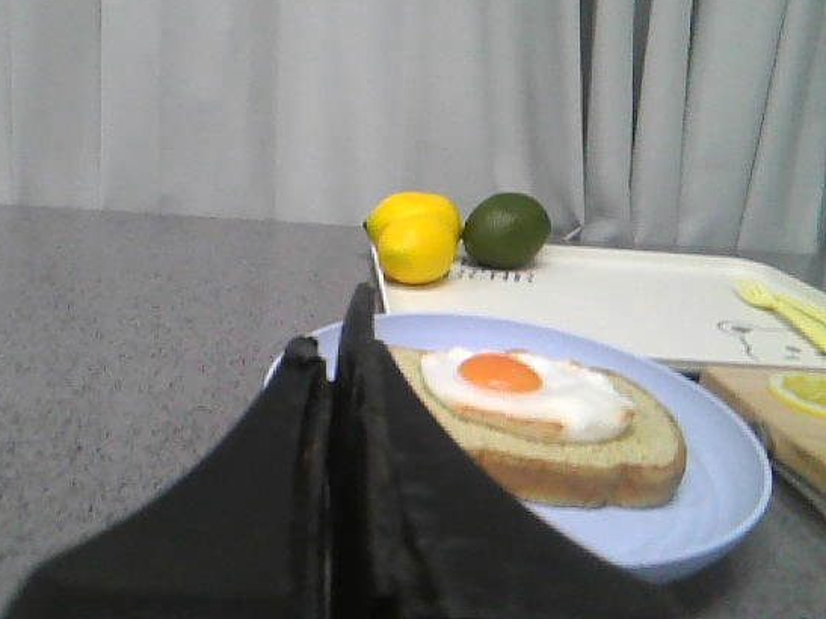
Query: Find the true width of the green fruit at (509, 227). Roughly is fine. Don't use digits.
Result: seven centimetres
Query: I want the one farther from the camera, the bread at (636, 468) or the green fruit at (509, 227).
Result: the green fruit
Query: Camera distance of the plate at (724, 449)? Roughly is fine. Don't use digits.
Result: thirty-five centimetres
